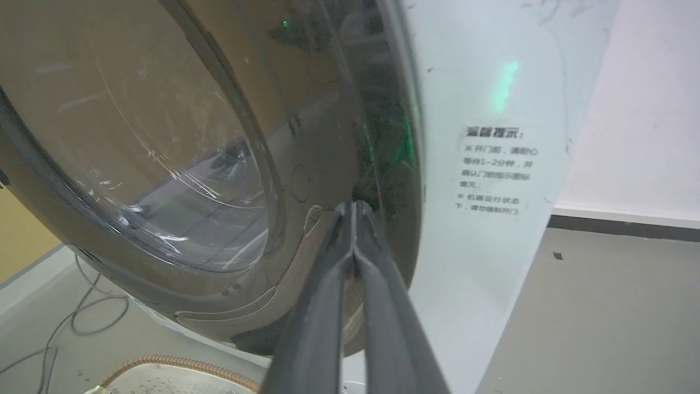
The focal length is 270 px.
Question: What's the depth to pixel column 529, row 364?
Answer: About 46.1 cm

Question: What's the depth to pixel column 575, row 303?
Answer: About 53.8 cm

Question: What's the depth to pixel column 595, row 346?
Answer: About 46.8 cm

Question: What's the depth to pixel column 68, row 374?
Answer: About 52.2 cm

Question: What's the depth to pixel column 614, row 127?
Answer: About 51.8 cm

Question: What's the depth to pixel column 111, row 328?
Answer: About 60.3 cm

